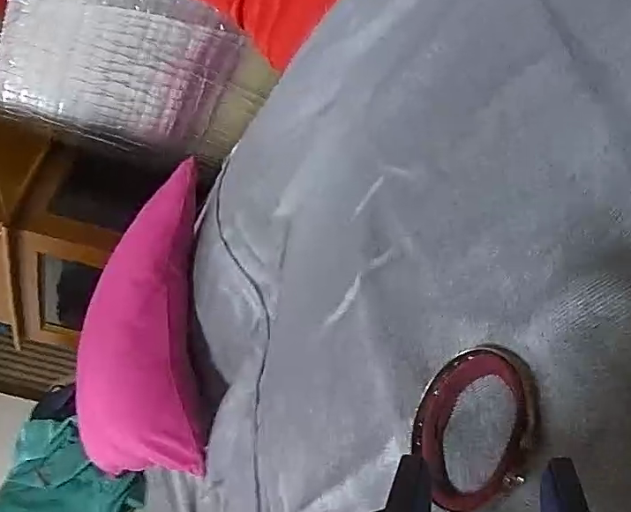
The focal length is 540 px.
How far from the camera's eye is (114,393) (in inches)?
25.67

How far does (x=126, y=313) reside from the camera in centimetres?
66.9

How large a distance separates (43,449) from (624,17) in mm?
1235

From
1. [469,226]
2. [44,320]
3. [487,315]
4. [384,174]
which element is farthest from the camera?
[44,320]

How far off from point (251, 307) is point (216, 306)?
69 millimetres

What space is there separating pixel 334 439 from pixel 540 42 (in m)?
0.241

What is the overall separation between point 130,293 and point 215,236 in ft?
0.458

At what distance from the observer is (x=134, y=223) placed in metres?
0.739

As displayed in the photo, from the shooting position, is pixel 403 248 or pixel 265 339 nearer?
pixel 403 248

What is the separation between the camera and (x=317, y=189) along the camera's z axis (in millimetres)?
507

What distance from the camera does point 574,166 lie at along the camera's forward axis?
0.176 metres

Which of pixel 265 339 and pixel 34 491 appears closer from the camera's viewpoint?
pixel 265 339

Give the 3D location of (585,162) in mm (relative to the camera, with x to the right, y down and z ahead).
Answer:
(92, -35, 171)

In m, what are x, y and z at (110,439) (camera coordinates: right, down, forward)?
(-0.292, 0.230, 0.676)

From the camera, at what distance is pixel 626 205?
14.8 cm

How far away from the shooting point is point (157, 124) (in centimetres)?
105.6

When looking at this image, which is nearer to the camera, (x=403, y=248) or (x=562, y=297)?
(x=562, y=297)

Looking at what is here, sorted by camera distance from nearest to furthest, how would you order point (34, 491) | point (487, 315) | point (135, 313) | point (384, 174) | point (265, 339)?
point (487, 315), point (384, 174), point (265, 339), point (135, 313), point (34, 491)

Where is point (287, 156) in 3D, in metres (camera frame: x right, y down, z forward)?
(-0.035, -0.110, 0.600)

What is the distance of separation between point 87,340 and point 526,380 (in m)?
0.731

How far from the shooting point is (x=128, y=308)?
0.670 m

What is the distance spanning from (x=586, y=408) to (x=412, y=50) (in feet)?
0.983

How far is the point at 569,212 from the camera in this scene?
17.2 cm
